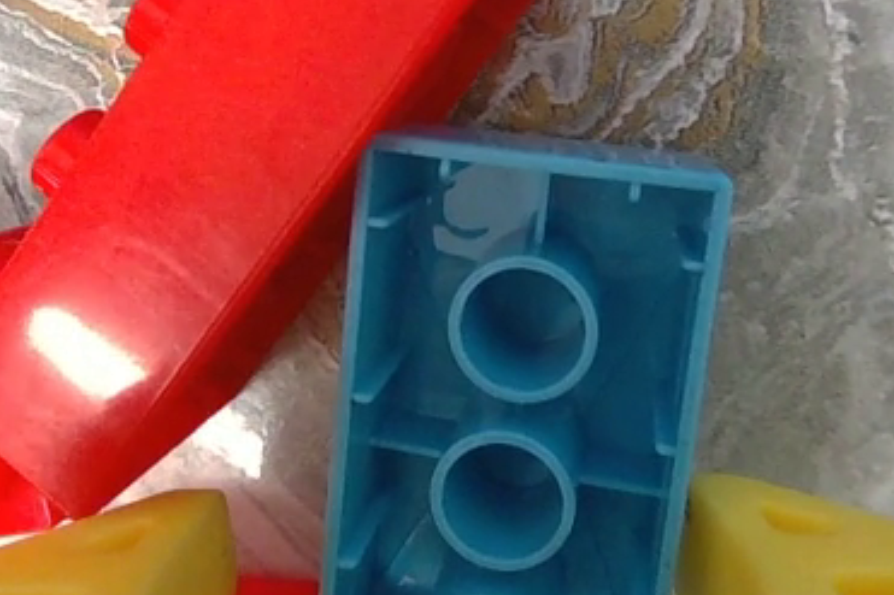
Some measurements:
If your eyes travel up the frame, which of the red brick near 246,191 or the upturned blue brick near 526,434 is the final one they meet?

The red brick.

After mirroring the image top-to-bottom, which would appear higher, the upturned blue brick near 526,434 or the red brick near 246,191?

The upturned blue brick.

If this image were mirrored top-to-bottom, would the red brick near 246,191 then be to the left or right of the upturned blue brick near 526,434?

Left.

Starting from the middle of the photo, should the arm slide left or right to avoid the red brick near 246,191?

Right.

